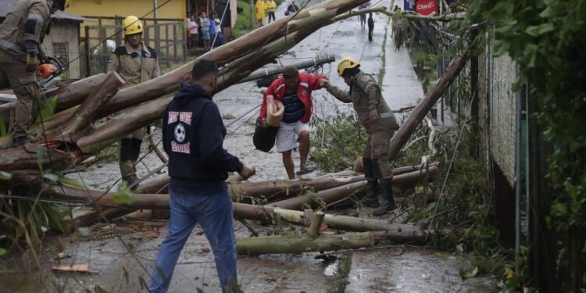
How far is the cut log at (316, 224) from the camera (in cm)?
730.9
